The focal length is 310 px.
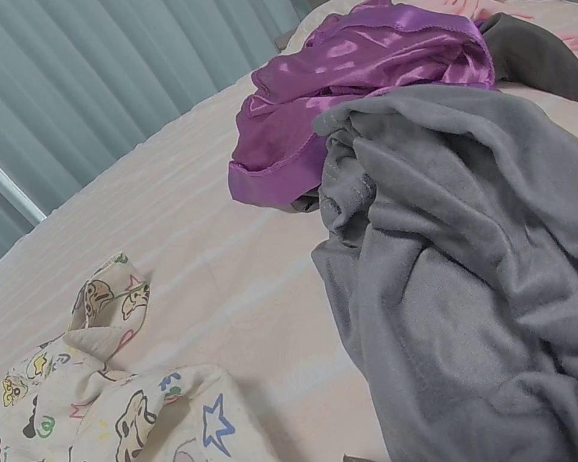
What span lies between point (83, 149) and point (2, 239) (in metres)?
0.609

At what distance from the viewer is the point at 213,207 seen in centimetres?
32.8

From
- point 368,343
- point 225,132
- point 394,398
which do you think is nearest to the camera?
point 394,398

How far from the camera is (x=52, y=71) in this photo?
1018 mm

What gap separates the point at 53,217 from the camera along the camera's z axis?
81.3cm

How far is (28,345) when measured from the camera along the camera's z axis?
262mm

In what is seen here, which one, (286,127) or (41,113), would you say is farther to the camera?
(41,113)

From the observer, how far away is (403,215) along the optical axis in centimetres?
14.5

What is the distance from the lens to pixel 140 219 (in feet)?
1.326

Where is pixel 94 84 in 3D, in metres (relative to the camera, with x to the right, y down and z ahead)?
(-0.755, -0.671, 1.129)

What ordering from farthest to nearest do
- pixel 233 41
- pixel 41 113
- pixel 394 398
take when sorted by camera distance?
pixel 233 41 > pixel 41 113 > pixel 394 398

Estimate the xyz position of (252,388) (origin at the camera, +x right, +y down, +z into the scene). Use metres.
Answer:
(-0.015, 0.078, 0.143)

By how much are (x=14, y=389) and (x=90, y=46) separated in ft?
4.550

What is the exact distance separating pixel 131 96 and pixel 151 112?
11.3cm

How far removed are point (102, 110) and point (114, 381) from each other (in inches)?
54.25

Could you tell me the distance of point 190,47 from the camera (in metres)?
1.286

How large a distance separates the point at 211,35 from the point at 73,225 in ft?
3.730

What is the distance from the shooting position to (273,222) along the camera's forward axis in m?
0.258

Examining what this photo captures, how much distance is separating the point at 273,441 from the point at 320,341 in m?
0.055

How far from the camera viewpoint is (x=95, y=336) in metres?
0.192

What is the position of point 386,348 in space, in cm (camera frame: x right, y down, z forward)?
(3.9, 4.2, 11.6)

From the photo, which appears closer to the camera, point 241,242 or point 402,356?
point 402,356

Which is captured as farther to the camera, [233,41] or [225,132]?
[233,41]
